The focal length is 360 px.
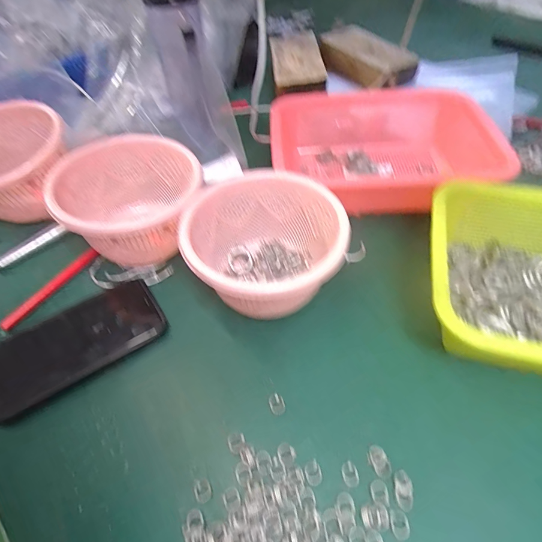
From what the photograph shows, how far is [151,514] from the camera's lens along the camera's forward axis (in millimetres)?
264

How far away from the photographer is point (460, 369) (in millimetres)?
328

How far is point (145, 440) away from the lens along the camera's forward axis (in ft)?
0.96

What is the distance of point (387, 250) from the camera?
0.42m

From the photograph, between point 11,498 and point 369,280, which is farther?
point 369,280

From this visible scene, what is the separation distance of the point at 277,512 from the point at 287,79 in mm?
607

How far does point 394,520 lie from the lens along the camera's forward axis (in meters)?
0.25

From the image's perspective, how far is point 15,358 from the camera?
0.33m

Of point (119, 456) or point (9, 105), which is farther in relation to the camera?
point (9, 105)

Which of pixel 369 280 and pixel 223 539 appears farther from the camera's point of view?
pixel 369 280

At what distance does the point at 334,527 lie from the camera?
250 mm

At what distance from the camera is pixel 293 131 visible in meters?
0.51

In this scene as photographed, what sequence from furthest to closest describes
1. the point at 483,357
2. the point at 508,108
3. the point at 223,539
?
the point at 508,108 → the point at 483,357 → the point at 223,539

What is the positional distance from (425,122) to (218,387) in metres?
0.46

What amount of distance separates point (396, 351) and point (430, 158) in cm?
30.7

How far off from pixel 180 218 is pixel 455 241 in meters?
0.30

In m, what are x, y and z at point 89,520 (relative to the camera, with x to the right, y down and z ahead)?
(-0.132, 0.181, 0.260)

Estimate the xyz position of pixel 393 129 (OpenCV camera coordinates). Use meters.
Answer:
(0.183, -0.212, 0.536)

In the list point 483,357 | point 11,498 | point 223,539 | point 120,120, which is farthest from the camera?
point 120,120

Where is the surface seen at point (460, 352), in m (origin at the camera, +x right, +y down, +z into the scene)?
(0.174, 0.075, 0.330)

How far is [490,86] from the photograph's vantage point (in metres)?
0.57

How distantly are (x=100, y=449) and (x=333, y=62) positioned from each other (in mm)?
696

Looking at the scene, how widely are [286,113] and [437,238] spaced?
0.935 ft
